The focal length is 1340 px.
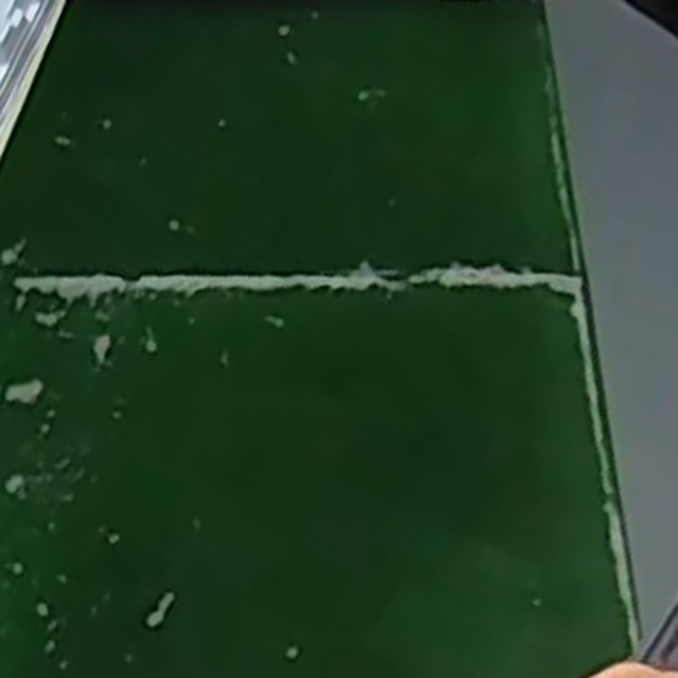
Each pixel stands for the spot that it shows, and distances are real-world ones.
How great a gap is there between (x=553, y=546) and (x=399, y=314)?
143mm

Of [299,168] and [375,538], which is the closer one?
[375,538]

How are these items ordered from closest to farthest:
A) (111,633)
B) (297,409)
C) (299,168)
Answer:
1. (111,633)
2. (297,409)
3. (299,168)

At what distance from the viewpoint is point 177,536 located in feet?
1.663

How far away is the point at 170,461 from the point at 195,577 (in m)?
0.058

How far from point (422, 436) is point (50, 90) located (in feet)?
1.081

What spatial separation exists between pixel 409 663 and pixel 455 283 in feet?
0.653

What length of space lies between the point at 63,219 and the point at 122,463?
248 millimetres

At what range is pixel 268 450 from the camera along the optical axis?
21.32 inches

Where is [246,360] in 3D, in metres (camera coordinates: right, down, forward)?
(-0.040, 0.009, 0.579)

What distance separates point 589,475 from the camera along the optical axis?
1.729 ft

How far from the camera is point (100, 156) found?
27.83 inches

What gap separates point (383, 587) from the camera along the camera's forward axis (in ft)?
1.613

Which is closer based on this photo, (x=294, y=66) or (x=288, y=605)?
(x=288, y=605)

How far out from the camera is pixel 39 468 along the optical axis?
1.760 feet

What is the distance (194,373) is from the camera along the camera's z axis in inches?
22.58

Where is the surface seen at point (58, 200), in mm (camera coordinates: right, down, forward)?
(-156, -77, 734)

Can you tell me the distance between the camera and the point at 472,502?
1.720 ft

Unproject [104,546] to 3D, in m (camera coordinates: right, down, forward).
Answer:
(-0.089, 0.079, 0.504)

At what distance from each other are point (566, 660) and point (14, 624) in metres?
0.195

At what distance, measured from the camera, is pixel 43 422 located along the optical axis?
1.821 feet

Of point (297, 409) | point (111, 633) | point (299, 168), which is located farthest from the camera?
point (299, 168)

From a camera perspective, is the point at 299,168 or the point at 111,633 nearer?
the point at 111,633
